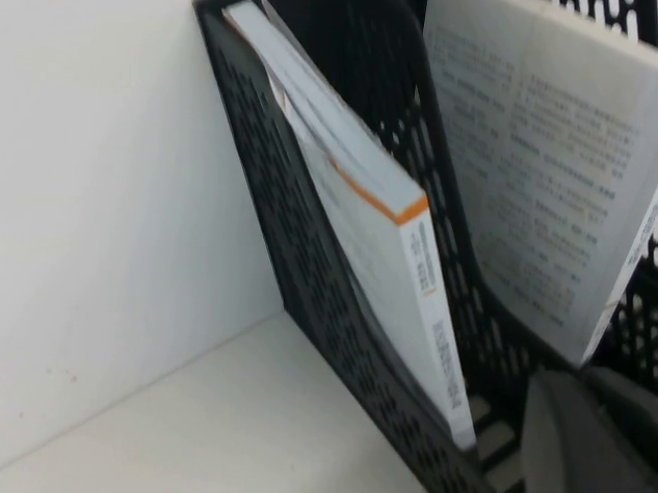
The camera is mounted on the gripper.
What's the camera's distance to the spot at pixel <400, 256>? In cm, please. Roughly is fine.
It's roughly 24 centimetres from the lens.
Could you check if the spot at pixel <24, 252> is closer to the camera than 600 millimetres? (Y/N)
Y
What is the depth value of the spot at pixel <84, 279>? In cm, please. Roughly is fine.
Close to 42 centimetres.
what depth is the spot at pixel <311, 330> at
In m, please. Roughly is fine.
The camera is 0.48 metres from the spot at pixel <311, 330>.
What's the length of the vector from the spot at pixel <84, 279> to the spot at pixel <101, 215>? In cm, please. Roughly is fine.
Best guess: 5 centimetres.
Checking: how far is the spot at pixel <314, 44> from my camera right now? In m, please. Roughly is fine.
It's 0.39 metres away.
